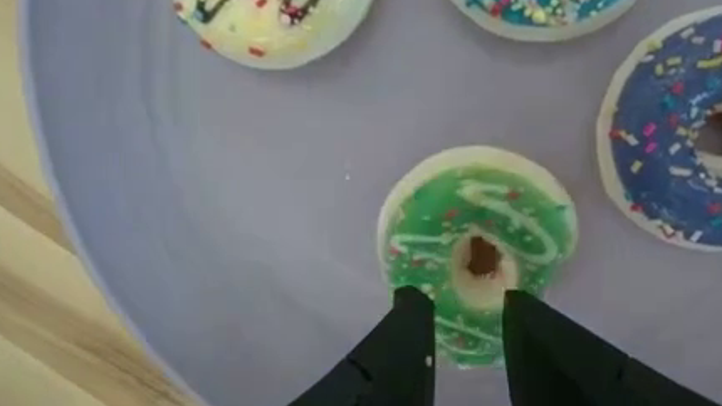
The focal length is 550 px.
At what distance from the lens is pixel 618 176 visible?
10.8 centimetres

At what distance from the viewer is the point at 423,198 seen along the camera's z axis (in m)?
0.113

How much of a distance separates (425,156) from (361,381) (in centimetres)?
7.0

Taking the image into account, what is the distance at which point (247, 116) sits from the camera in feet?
0.454

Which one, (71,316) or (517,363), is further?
(71,316)

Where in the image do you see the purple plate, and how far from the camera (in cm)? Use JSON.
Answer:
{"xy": [180, 198], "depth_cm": 14.6}

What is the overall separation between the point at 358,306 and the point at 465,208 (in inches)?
1.76

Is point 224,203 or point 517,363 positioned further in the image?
point 224,203

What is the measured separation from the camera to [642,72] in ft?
0.335

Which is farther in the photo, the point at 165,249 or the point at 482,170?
the point at 165,249

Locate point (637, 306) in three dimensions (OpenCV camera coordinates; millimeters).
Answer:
(64, 24, 120)

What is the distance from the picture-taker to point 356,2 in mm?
115

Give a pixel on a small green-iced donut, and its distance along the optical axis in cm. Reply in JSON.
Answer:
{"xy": [477, 247], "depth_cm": 11.6}

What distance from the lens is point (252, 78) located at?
135 mm

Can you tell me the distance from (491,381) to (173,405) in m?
0.103

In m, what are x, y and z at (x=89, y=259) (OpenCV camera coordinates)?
(-0.066, 0.014, 0.142)

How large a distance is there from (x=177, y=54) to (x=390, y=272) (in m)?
0.074

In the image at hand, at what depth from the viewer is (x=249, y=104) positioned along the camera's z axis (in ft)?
0.451

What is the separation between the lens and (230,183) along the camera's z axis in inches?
5.66
